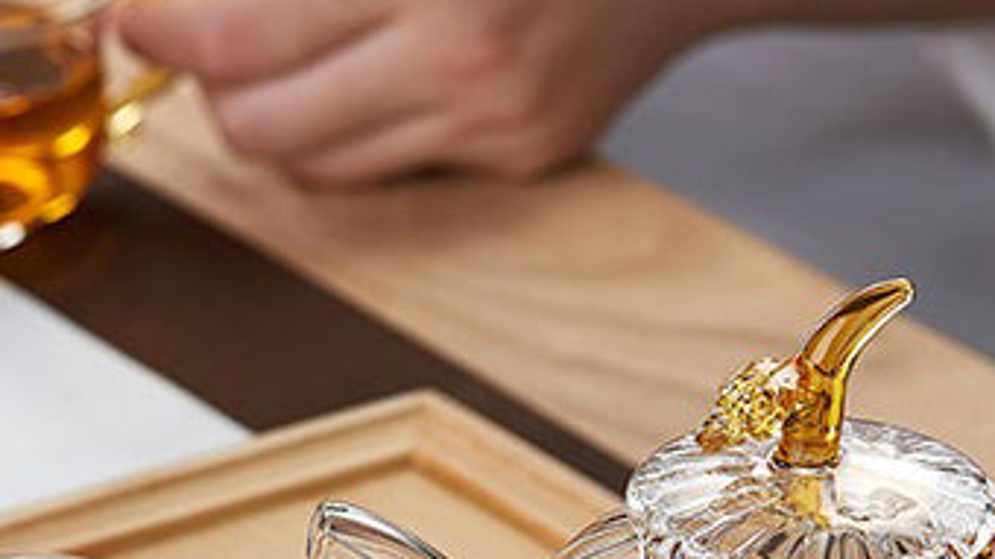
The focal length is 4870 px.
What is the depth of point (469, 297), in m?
1.15
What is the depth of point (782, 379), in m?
0.81
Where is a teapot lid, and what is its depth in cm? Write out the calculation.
Location: (812, 499)
Opposite edges: (636, 525), (981, 472)
Size in the image = √((981 - 636)² + (525 - 472)²) = 349 px
True size ≈ 5.7 cm
Distance from the camera = focal length · true size / size in the image = 4870 · 5.7 / 349 = 79.5 cm
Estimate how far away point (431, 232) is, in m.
1.18
